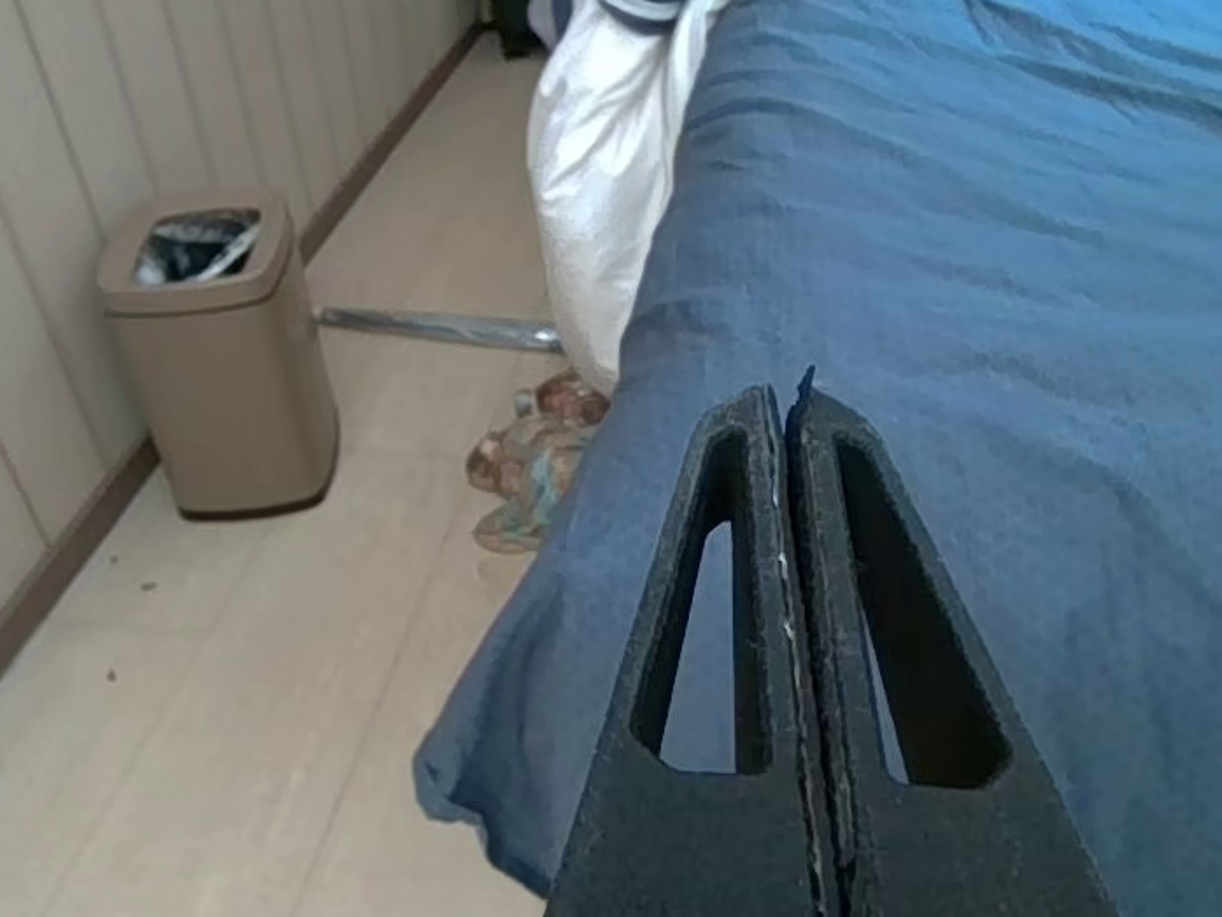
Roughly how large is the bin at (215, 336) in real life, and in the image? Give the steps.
Actual size ≈ 29.5 cm
Edge pixels: (180, 197), (259, 512)
Size in pixels = √((259 - 180)² + (512 - 197)²) = 325 px
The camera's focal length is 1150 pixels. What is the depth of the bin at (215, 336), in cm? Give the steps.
Distance = focal length · actual size / size in pixels = 1150 · 29.5 / 325 = 104.4 cm
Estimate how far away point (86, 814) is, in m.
0.813
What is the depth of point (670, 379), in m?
0.434
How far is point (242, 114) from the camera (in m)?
1.248
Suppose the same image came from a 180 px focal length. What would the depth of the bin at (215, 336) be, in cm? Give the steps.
Distance = focal length · actual size / size in pixels = 180 · 29.5 / 325 = 16.3 cm
